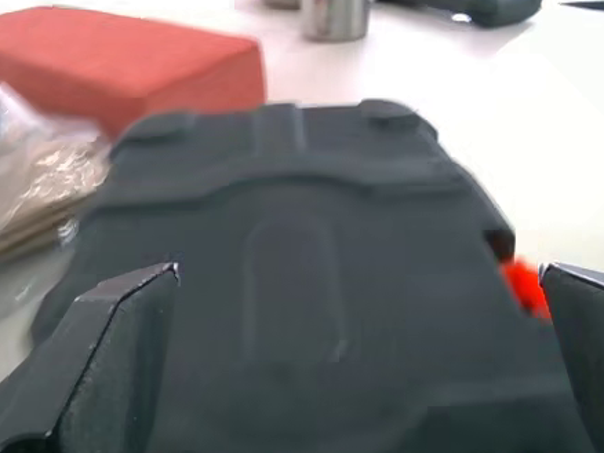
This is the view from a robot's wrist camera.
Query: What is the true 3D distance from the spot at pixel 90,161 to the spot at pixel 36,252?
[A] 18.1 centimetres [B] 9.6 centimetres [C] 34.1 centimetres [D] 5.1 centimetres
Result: [D] 5.1 centimetres
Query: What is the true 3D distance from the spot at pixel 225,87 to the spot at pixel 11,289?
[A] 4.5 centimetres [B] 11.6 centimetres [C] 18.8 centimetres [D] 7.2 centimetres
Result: [C] 18.8 centimetres
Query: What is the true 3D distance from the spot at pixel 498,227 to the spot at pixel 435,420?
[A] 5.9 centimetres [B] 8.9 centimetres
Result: [B] 8.9 centimetres
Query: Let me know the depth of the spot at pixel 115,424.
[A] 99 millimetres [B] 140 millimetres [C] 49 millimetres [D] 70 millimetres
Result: [D] 70 millimetres
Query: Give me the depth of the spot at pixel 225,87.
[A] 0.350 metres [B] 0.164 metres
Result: [A] 0.350 metres
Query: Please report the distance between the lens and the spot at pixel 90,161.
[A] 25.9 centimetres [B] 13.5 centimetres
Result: [A] 25.9 centimetres
